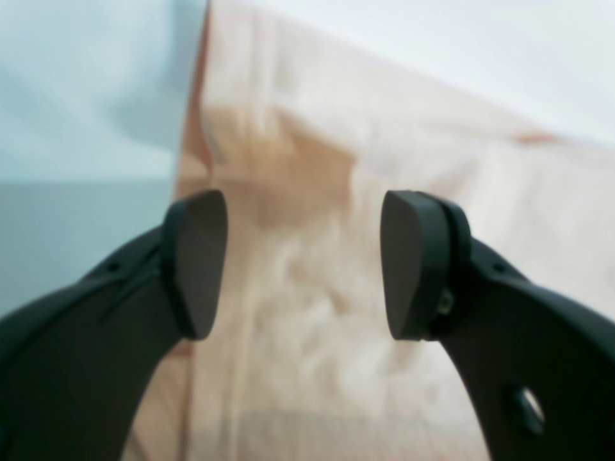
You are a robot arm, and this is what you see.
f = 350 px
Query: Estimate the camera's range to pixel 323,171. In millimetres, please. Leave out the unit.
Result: 142
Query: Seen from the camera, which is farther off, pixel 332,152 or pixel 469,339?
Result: pixel 332,152
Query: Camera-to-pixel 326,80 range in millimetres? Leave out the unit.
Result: 139
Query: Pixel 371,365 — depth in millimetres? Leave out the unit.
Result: 156
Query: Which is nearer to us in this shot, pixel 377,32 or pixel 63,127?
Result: pixel 63,127
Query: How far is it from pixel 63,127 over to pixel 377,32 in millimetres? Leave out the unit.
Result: 123
